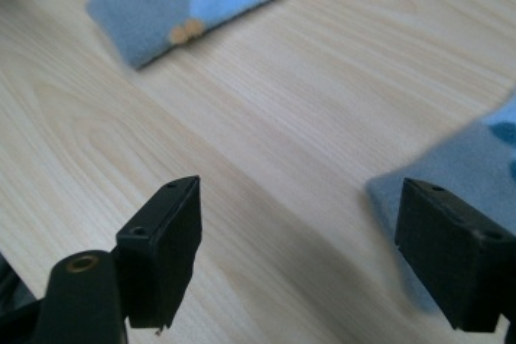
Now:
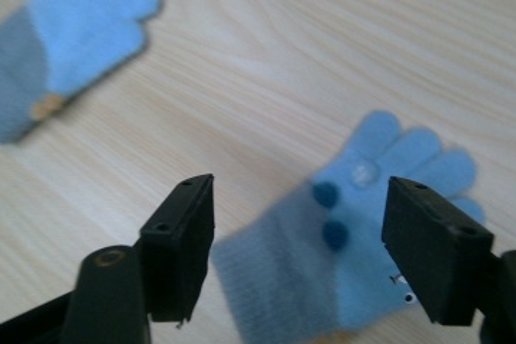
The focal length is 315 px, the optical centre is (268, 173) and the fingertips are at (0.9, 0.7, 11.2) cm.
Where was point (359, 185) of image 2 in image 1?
out of view
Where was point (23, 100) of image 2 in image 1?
[162, 23]
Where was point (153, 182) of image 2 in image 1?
[290, 117]
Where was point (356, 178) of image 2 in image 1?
out of view
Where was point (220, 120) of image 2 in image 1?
[367, 63]
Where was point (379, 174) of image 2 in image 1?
out of view
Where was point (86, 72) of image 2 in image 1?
[228, 5]
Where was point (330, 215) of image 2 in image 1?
[515, 154]
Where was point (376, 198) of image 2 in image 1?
out of view
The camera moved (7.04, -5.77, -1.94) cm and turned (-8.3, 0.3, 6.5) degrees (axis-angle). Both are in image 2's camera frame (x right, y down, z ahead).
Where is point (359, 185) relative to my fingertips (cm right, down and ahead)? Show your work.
Same point in image 1: out of view, so can't triangulate
Estimated depth ≈ 14.9 cm
Right of the camera = (x - centre x) * depth / focal length = (359 - 268) * 14.9 / 315 = 4.3 cm
Down from the camera = (y - centre y) * depth / focal length = (185 - 173) * 14.9 / 315 = 0.6 cm
From the fingertips = (right, down, depth) - fingertips = (4.3, 0.6, 14.9) - (0.9, 0.7, 11.2) = (3.4, -0.1, 3.7) cm
Between the fingers? no
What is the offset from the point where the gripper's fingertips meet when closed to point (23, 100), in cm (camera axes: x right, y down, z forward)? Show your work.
Same point in image 1: (162, 23)
Lens distortion: small
Corrected for the turn = (162, 23) rotated by (8.3, -0.3, -6.5) degrees = (131, -23)
Shift in y = -23 - 100 = -123 px
Pixels from centre = -23 - 173 = -196 px
Depth = (focal length * move down - pixels from centre * move ahead) / shift = (315 * (-5.77) - (-196) * (-1.94)) / (-123) = (-1817.55 - 380.24) / (-123) = -2197.79 / (-123) = 17.9 cm
Right of the camera = (x - centre x) * depth / focal length = (23 - 268) * 17.9 / 315 = -13.9 cm
Down from the camera = (y - centre y) * depth / focal length = (100 - 173) * 17.9 / 315 = -4.1 cm
From the fingertips = (right, down, depth) - fingertips = (-13.9, -4.1, 17.9) - (0.9, 0.7, 11.2) = (-14.8, -4.8, 6.7) cm
Between the fingers? no
